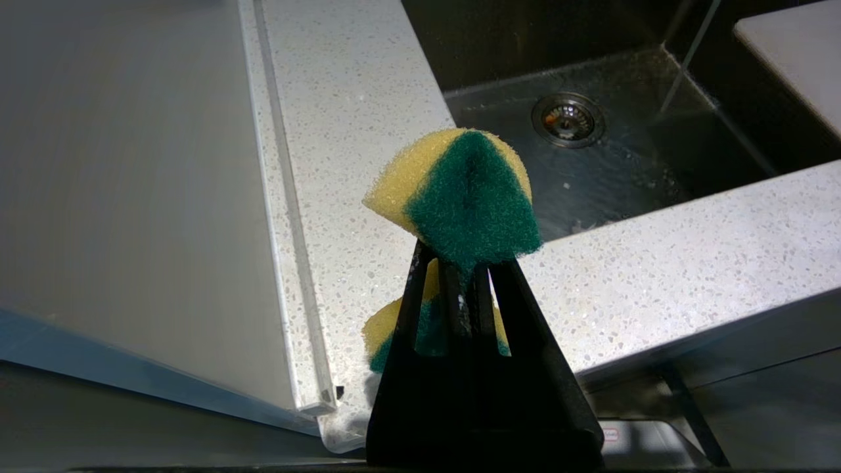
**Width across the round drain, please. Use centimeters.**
11.7 cm or so.

